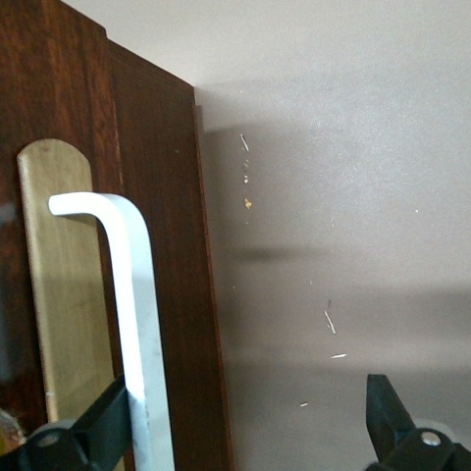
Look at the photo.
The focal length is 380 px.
**Seen from my wrist camera, is the white handle above or below my line, and how far, in centimeters? Round it. Answer in JSON. Use signs: + is up.**
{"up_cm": 7}

**Before grasping the white handle, does the gripper need to go left? Answer in JSON.**
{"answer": true}

